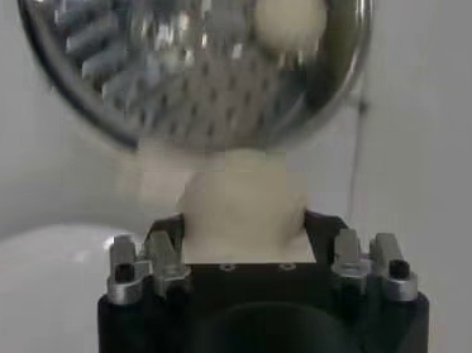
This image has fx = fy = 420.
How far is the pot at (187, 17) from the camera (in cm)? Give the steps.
Actual size ≈ 29.0 cm
Edges: (23, 20), (371, 20)
Size in pixels = 371 − 23 = 348 px
Distance from the camera = focal length × actual size / size in pixels = 420 × 29.0 / 348 = 35.0 cm
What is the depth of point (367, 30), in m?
0.371
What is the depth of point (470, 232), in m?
0.458
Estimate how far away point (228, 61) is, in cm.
39.3
